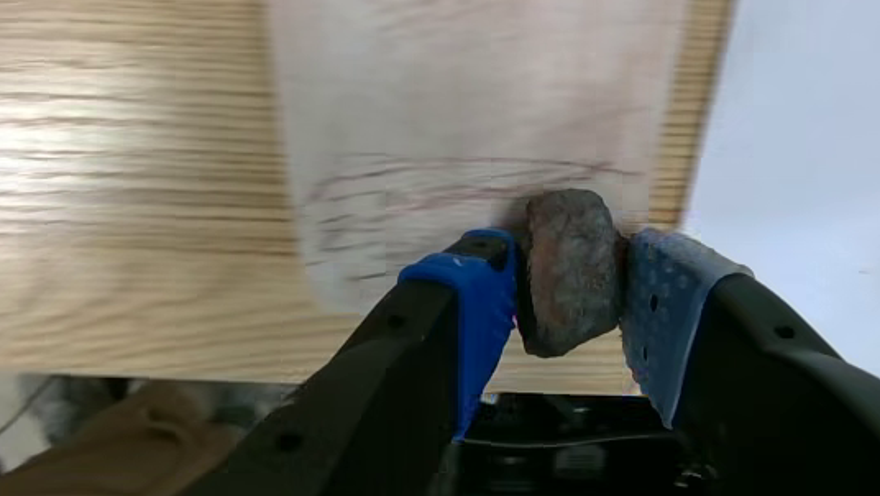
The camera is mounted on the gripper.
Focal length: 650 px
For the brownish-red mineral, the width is 22 mm.
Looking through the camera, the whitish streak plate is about 106 mm away.
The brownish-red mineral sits 137 mm from the camera.
